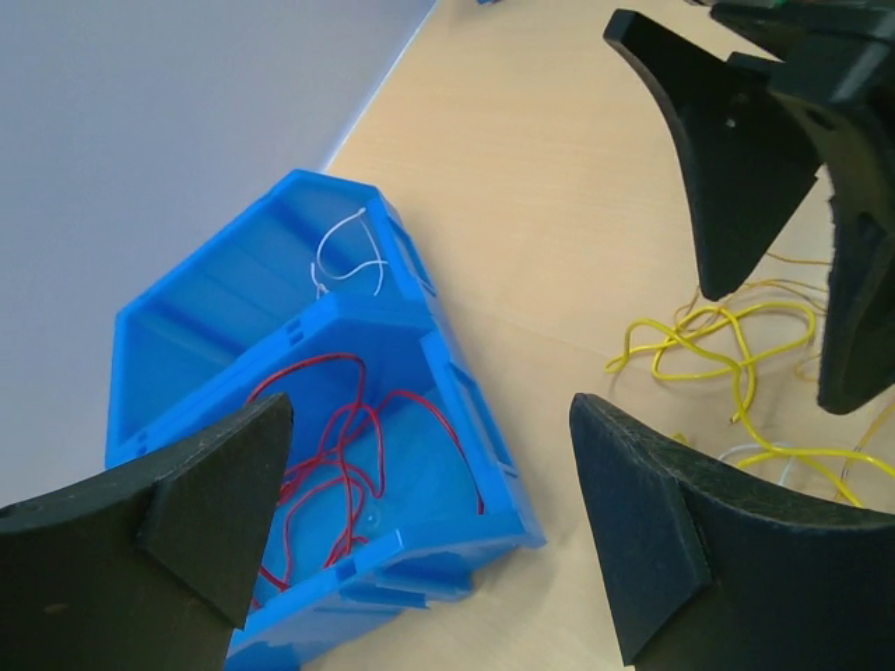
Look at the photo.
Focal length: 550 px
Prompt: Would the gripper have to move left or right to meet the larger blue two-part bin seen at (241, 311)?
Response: Left.

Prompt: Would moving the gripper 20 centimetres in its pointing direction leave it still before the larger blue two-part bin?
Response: Yes.

